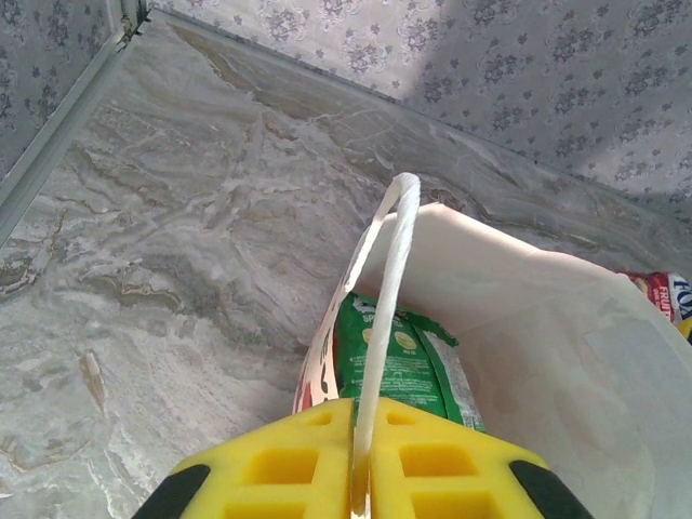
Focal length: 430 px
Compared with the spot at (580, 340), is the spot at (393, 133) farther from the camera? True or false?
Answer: True
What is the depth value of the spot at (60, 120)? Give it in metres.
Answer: Approximately 0.473 m
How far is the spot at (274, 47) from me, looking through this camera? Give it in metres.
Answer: Approximately 0.590 m
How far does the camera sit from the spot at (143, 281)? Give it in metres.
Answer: Approximately 0.396 m
